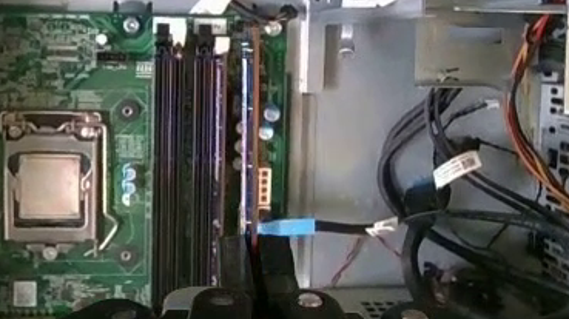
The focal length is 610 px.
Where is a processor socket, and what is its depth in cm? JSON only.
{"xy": [54, 148], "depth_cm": 30.6}
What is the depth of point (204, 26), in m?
0.29
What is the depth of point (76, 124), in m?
0.31
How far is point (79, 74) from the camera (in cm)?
30.9
